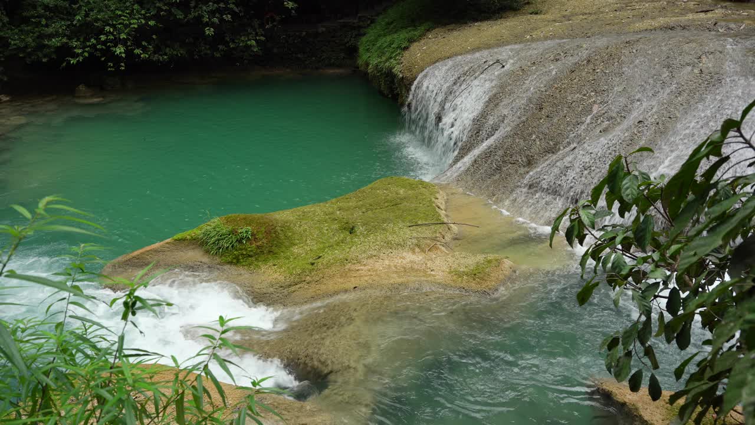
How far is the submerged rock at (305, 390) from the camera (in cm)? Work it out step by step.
Opposite edges: (291, 397), (316, 384)
True size ≈ 22.0 cm
Size in the image = √((316 - 291)² + (397 - 384)²) = 28 px
Focal length ≈ 600 px
Distance from the camera = focal length · true size / size in the image = 600 · 22.0 / 28 = 471.4 cm
